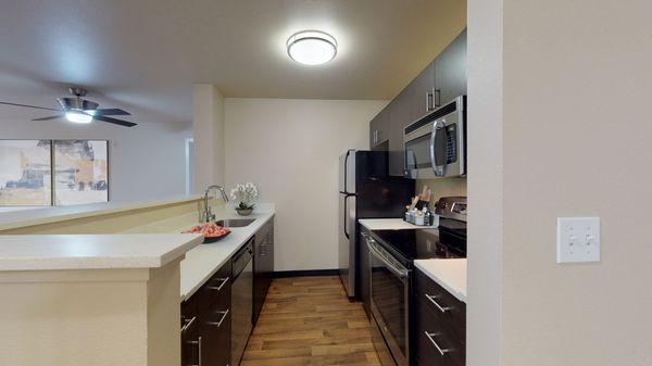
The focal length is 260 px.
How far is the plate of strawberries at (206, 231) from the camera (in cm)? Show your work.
Edge pixels: (183, 232), (230, 230)
Physical span ≈ 34.0 cm
Span in the image = √((230 - 183)² + (232 - 230)²) = 47 px
Depth = focal length × physical span / span in the image = 260 × 34.0 / 47 = 188.1 cm
